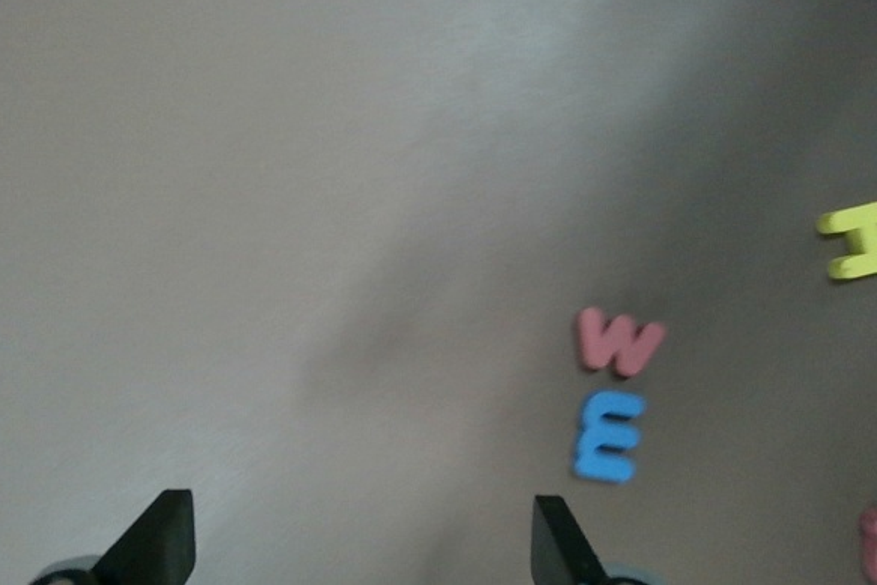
**Sweeping your eyes across from the left edge, would the red letter at column 616, row 342 be seen after or before the midpoint?**
after

**Suppose the planner mirrors the frame horizontally. Which side, left or right, holds the red letter at column 616, row 342?**
left

**If the image were rotated by two quarter turns, would the blue letter at column 609, row 439 sit on the left or right?**
left

